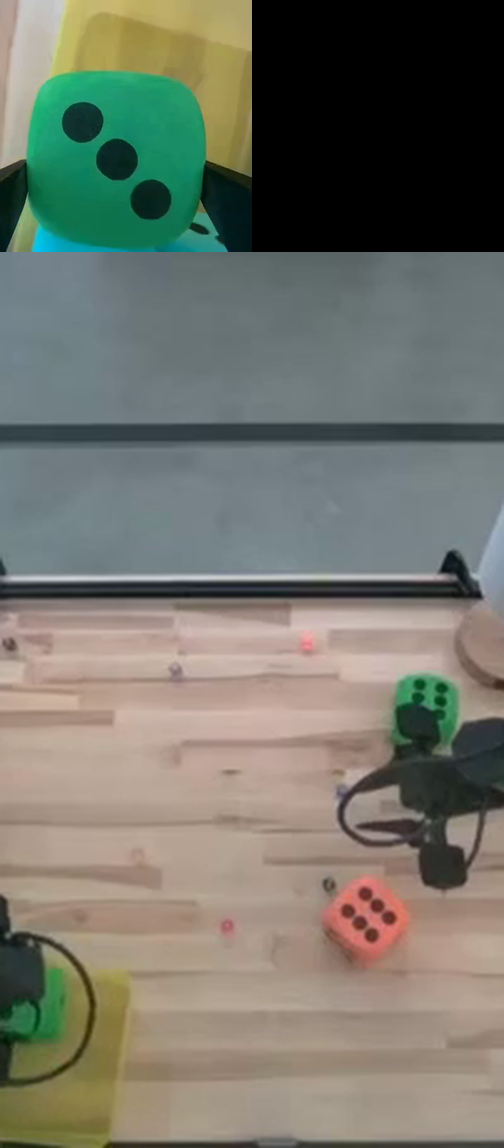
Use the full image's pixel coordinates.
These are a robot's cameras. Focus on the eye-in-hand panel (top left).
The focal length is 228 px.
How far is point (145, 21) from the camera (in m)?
0.199
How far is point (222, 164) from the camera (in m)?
0.215
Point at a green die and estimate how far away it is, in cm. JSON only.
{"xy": [115, 157], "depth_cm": 9.3}
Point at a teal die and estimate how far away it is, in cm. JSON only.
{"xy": [90, 199], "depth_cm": 9.4}
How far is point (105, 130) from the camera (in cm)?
9.4
